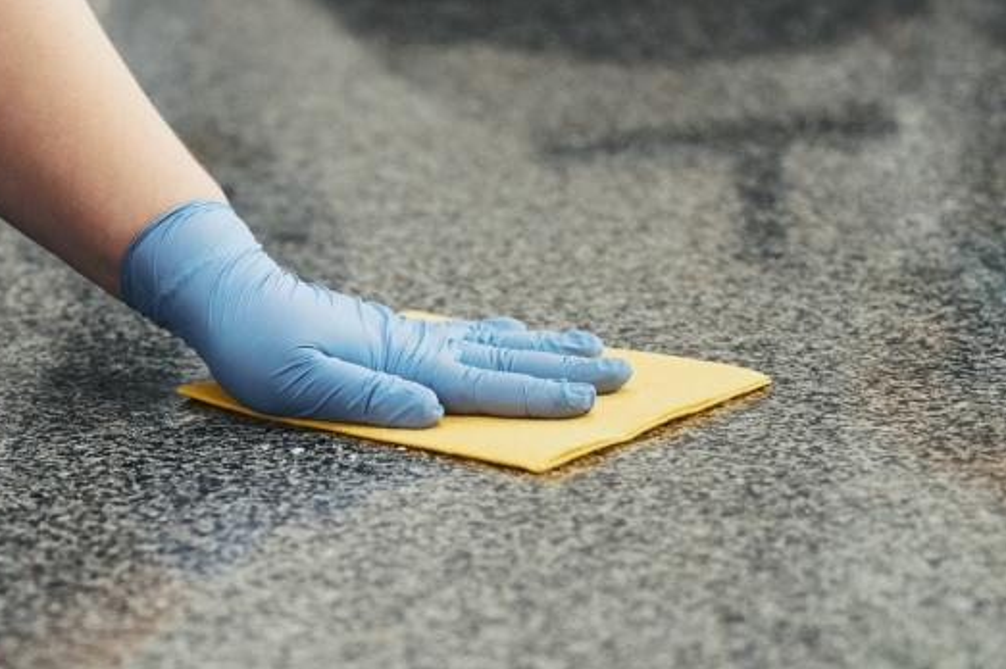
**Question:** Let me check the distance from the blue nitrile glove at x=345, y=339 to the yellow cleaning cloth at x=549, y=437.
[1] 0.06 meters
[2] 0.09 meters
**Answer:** 2

